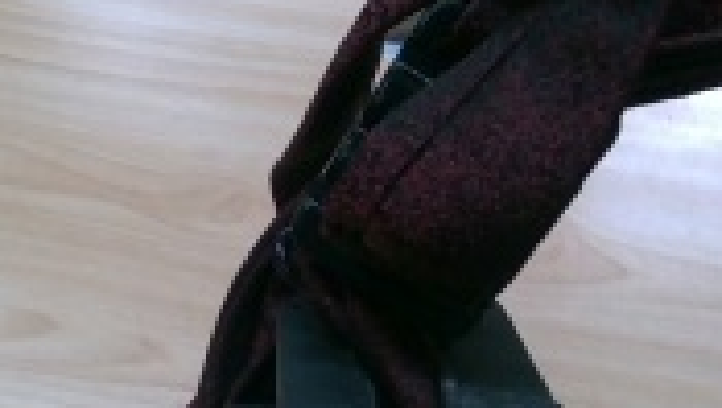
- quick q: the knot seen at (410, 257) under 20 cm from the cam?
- Yes
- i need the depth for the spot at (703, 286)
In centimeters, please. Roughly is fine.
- 27 cm.
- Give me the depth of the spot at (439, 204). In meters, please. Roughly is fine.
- That's 0.08 m.
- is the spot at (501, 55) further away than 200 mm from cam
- No
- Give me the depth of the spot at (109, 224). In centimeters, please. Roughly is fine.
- Looks like 29 cm.
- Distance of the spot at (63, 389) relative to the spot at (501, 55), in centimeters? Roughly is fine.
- 21 cm or so.
